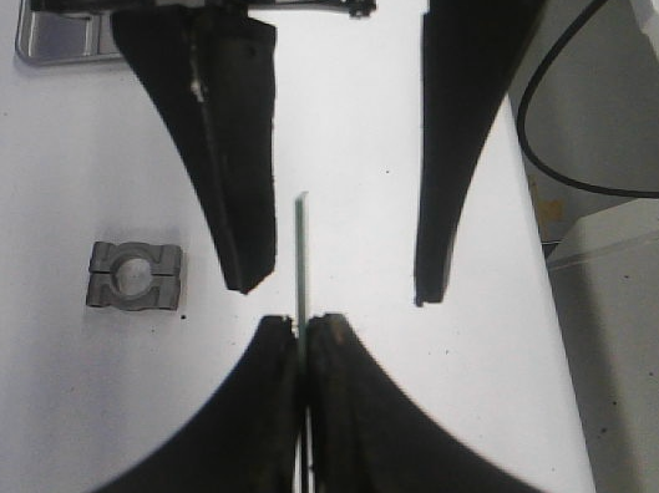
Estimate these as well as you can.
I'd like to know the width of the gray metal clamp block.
2.1 inches
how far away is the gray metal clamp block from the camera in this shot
14.1 inches
